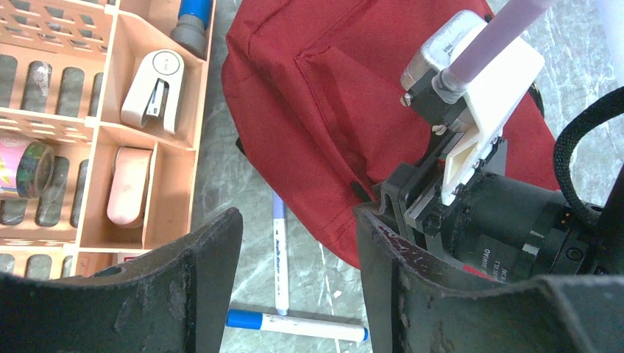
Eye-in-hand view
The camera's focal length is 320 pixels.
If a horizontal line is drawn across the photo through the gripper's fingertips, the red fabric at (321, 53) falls above it.
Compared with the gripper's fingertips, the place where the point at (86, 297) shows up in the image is lower.
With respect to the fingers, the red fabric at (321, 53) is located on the right.
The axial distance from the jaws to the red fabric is 16 cm.
